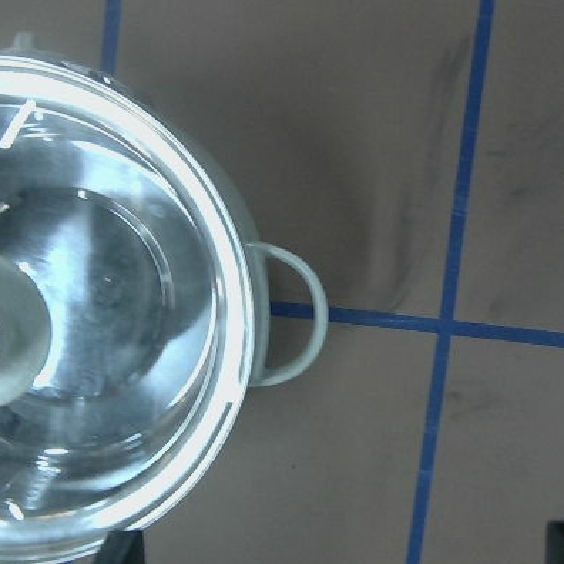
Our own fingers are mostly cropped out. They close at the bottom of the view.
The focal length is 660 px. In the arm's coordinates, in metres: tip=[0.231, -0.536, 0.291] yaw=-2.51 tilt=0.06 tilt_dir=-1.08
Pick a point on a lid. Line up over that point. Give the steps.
Lid: at (98, 248)
Where the gripper would land: (306, 369)
Gap right in the image ≈ -0.125 m
Gap up in the image ≈ 0.082 m
Image right, in the arm's axes = (cos(yaw), sin(yaw)) = (cos(-2.51), sin(-2.51)) = (-0.807, -0.590)
Image up, in the arm's axes = (-sin(yaw), cos(yaw)) = (0.590, -0.807)
Move = gap right × image right + gap up × image up = -0.125 × (-0.807, -0.590) + 0.082 × (0.590, -0.807) = (0.149, 0.008) m
Goal = tip + move = (0.231, -0.536) + (0.149, 0.008) = (0.380, -0.528) m
Distance to move = √(0.149² + 0.008²) = 0.149 m
Lined up before the move (within 0.02 m)? 0.149 ≥ 0.02, so no
